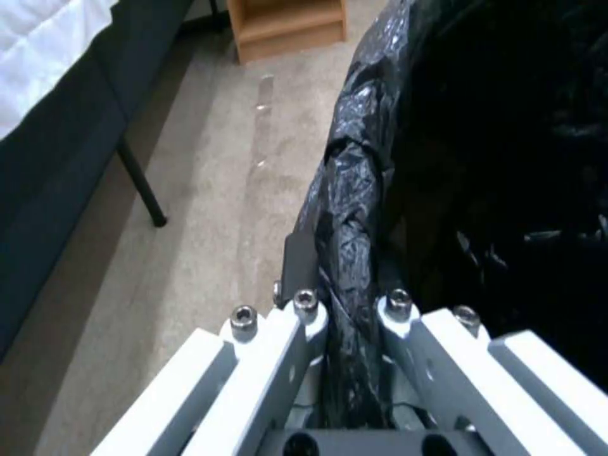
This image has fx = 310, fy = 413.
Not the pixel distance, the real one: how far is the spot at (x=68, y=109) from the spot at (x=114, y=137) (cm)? approximately 10.3 cm
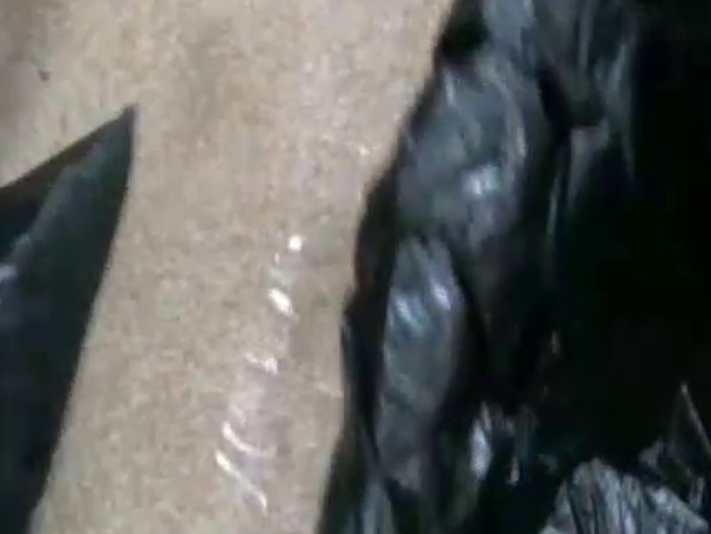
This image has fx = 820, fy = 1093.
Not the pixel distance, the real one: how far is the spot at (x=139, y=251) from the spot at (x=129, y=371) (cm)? approximately 4.1 cm
